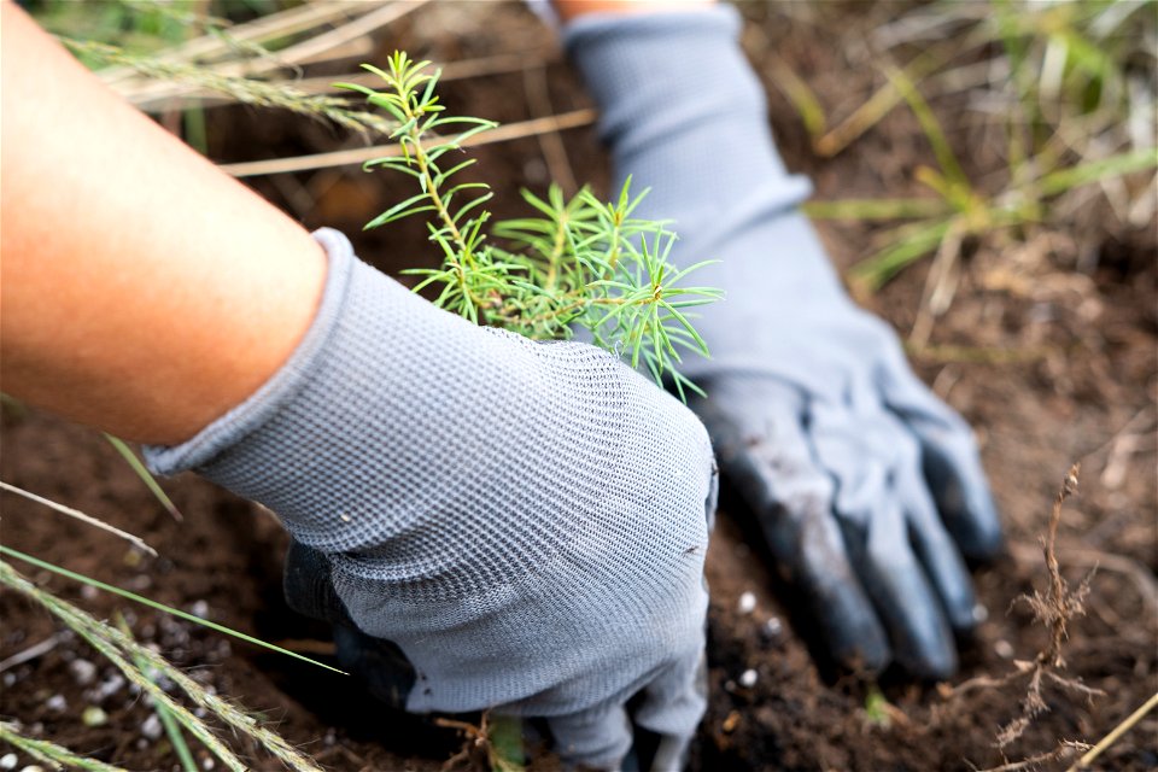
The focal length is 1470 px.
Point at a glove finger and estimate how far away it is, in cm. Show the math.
Pixel: (795, 510)
Edge pixels: (732, 380), (870, 667)
Size in the image = sqrt((870 - 732)^2 + (667 - 380)^2) = 318 px
Real size: about 9.2 cm
Depth = focal length * real size / size in the image = 1470 * 9.2 / 318 = 42.5 cm
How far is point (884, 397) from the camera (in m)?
0.457
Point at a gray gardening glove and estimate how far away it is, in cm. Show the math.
Pixel: (793, 355)
Edge pixels: (633, 17), (947, 673)
Size in the image = sqrt((947 - 633)^2 + (673 - 17)^2) = 727 px
Real size: about 22.1 cm
Depth = focal length * real size / size in the image = 1470 * 22.1 / 727 = 44.7 cm
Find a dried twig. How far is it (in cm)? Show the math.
Pixel: (392, 148)
Edge pixels: (222, 170), (595, 116)
Size in the image = sqrt((595 - 222)^2 + (170 - 116)^2) = 377 px
Real size: about 11.5 cm
Depth = focal length * real size / size in the image = 1470 * 11.5 / 377 = 44.8 cm
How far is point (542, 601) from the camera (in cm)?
33.8
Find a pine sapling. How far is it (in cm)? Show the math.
Pixel: (534, 247)
Edge pixels: (339, 85), (697, 389)
Size in the image = sqrt((697 - 339)^2 + (389 - 85)^2) = 470 px
Real size: about 11.2 cm
Depth = focal length * real size / size in the image = 1470 * 11.2 / 470 = 35.0 cm
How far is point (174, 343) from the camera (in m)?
0.303
